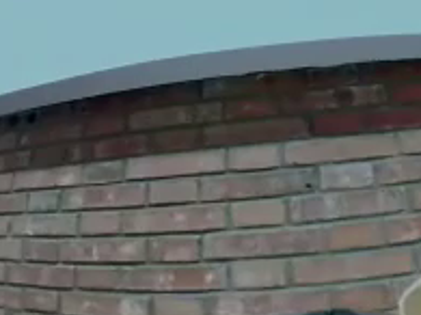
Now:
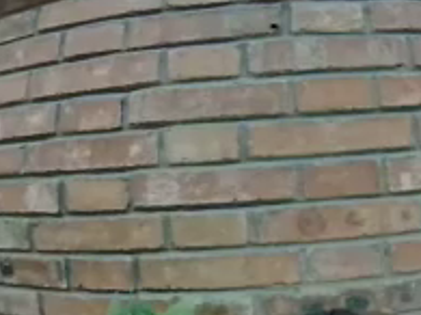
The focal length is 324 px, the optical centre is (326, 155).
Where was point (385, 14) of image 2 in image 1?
[389, 170]
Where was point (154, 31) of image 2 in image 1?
[220, 188]
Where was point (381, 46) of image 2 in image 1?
[387, 196]
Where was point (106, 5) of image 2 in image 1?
[182, 165]
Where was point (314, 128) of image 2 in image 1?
[339, 262]
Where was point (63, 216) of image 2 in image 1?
out of view
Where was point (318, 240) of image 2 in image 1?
out of view
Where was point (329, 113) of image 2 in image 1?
[350, 250]
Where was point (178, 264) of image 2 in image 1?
out of view
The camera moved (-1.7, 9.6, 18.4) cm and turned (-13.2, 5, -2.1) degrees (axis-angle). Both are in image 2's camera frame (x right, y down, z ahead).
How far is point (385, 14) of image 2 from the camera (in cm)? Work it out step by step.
Match in image 1: (389, 170)
Lens distortion: too large to triangulate
Depth ≈ 45.6 cm
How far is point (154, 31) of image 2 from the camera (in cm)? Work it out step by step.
Match in image 1: (220, 188)
Lens distortion: too large to triangulate
Depth ≈ 42.7 cm
